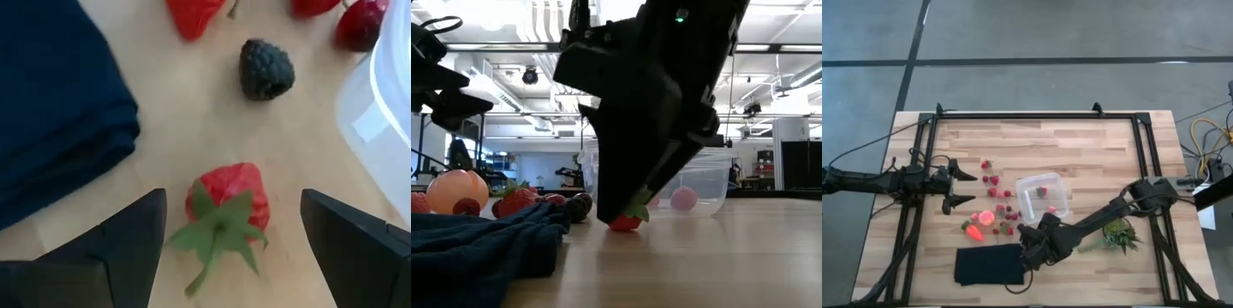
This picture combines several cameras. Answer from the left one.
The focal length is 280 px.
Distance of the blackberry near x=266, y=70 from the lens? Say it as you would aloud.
eleven centimetres
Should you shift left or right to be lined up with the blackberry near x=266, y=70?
right
